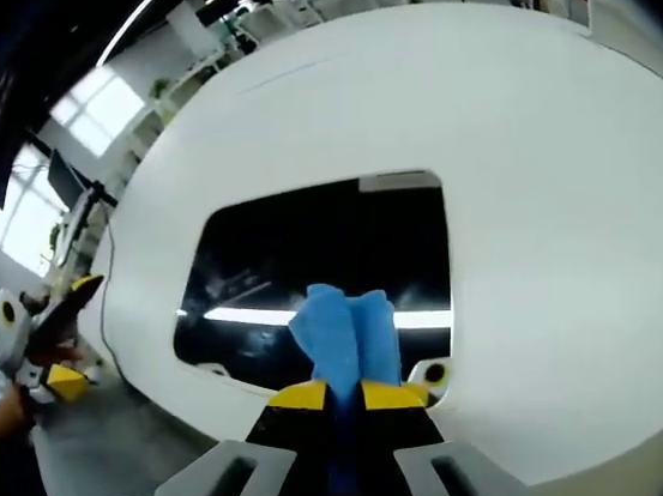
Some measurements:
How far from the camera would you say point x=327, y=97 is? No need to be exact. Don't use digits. two hundred ninety-four millimetres
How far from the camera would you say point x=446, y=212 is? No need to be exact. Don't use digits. one hundred fifty-four millimetres
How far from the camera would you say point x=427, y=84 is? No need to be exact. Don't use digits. two hundred thirty-six millimetres
